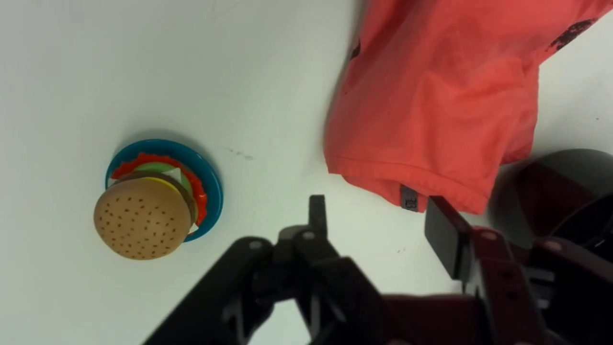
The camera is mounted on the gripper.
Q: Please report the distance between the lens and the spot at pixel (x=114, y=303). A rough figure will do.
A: approx. 14 inches
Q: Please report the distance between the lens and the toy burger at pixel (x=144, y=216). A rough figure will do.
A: approx. 10 inches
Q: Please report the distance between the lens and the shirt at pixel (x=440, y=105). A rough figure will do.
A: approx. 9 inches
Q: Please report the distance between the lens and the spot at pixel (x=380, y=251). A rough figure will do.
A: approx. 13 inches
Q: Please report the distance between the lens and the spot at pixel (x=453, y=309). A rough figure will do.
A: approx. 4 inches
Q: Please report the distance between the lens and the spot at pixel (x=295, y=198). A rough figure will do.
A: approx. 12 inches
